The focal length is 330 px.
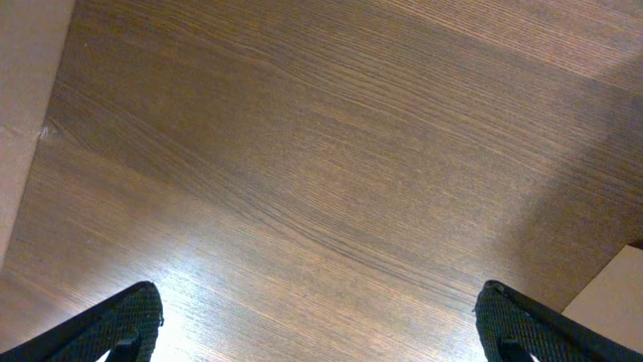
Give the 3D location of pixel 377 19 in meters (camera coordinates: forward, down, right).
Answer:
(0.348, -0.174, 0.058)

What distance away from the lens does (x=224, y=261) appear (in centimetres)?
39.3

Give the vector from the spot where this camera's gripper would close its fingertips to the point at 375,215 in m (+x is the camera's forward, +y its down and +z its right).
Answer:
(0.267, 0.004, 0.058)

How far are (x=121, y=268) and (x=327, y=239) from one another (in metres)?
0.271

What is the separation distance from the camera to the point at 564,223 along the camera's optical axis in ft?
1.095

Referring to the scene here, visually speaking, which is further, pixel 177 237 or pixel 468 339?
pixel 177 237

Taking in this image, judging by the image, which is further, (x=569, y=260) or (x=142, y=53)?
(x=142, y=53)

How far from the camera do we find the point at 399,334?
367mm

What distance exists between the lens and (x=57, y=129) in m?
0.414

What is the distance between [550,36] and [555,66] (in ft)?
0.100

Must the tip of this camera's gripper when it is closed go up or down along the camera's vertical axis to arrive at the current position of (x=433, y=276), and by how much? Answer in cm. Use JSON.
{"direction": "down", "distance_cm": 7.0}

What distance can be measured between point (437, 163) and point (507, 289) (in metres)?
0.277

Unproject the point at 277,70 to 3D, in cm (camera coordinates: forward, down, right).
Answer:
(36.7, -12.5, -5.1)

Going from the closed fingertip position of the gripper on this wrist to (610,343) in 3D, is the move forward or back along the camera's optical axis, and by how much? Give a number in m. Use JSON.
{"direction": "back", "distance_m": 0.035}

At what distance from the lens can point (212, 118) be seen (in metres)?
0.382

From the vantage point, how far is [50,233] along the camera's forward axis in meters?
0.427

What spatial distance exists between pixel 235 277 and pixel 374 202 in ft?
0.618

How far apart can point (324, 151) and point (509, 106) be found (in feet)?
0.653

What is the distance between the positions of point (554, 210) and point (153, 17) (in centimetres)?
49.8

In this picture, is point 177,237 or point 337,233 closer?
point 337,233

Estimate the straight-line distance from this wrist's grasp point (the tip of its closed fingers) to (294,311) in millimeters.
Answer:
314

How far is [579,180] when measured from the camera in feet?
1.079

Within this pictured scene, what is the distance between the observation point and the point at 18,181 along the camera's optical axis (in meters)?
0.428

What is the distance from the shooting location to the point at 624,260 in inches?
12.90

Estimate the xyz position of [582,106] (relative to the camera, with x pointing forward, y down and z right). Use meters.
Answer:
(0.324, -0.076, 0.260)
